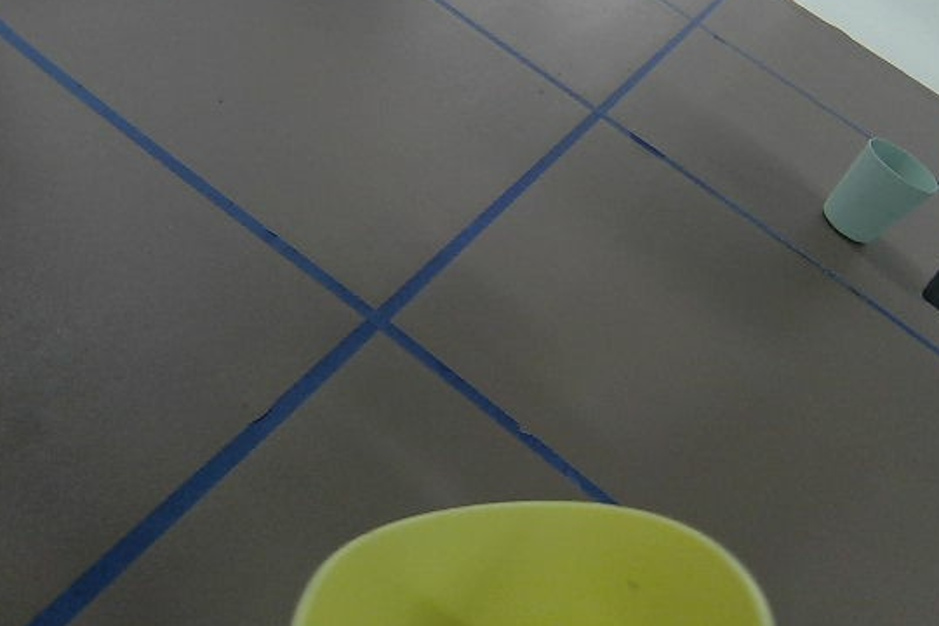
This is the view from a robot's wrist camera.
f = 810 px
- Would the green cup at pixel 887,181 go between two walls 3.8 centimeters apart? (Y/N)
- N.
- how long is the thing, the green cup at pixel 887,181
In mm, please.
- ~112 millimeters.
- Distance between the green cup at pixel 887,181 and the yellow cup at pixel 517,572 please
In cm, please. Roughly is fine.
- ~73 centimeters.
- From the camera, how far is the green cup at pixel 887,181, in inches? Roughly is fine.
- ~30 inches.
